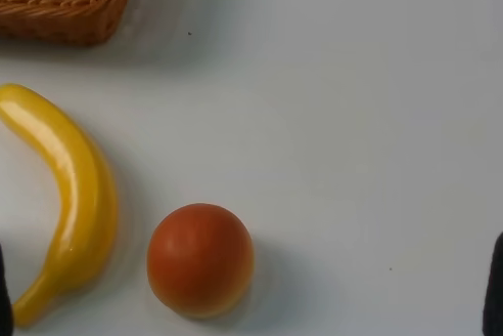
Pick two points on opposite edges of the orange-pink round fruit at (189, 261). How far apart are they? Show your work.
True size ≈ 5.9 cm
Edge pixels: (147, 261), (253, 261)
Size in pixels = 253 - 147 = 106 px
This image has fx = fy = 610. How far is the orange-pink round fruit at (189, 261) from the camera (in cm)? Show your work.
Distance = focal length * true size / size in pixels = 610 * 5.9 / 106 = 34.0 cm
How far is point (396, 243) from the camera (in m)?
0.40
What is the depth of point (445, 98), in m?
0.48
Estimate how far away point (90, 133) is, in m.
0.47
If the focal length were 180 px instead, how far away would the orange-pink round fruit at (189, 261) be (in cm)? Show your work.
Distance = focal length * true size / size in pixels = 180 * 5.9 / 106 = 10.0 cm
